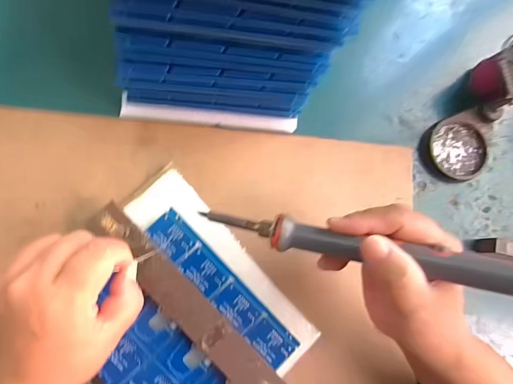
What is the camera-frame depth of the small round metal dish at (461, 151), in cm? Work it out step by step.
Edge pixels: (428, 151), (488, 151)
Physical size across the view ≈ 6.3 cm
Apparent size = 488 - 428 = 60 px
Focal length ≈ 320 px
Depth = focal length × physical size / apparent size = 320 × 6.3 / 60 = 33.6 cm
